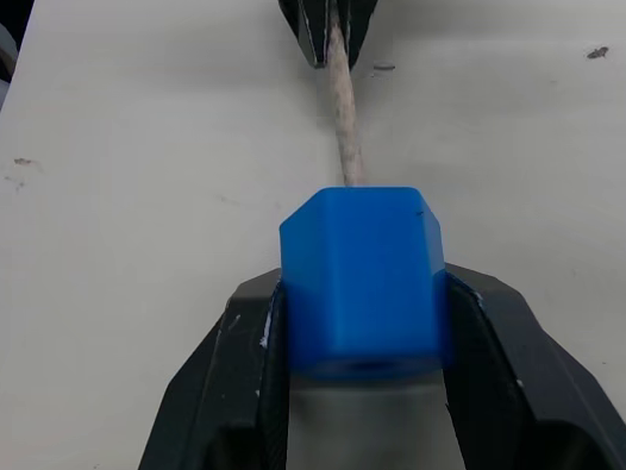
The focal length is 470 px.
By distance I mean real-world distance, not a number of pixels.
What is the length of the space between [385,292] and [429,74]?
0.252 feet

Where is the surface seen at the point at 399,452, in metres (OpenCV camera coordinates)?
(0.016, 0.040, 0.084)

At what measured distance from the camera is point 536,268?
101 millimetres

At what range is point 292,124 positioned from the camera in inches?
4.66

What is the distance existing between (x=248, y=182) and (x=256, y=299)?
4.0cm

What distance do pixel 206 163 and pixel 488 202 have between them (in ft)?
0.221

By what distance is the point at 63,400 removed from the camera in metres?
0.090

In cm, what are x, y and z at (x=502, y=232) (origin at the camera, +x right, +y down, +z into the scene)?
(4.3, -0.1, 10.5)

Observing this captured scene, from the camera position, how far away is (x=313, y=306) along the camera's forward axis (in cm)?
7.5

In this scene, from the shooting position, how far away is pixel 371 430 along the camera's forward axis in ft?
0.283

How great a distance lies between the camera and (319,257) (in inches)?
2.95

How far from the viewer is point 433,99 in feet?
0.400

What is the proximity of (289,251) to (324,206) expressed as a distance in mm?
14

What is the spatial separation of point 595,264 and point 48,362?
0.118 meters

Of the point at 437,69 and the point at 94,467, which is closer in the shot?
the point at 94,467

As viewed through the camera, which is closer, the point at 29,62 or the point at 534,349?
the point at 534,349

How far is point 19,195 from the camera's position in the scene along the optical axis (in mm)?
111

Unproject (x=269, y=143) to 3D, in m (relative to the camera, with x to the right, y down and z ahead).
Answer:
(-0.011, -0.023, 0.116)

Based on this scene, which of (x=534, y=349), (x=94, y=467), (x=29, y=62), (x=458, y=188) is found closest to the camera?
(x=534, y=349)

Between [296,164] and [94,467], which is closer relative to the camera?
[94,467]

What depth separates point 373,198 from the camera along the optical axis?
0.254 feet

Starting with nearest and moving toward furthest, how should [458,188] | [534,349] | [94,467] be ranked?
[534,349]
[94,467]
[458,188]

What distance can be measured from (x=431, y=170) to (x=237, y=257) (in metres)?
0.050
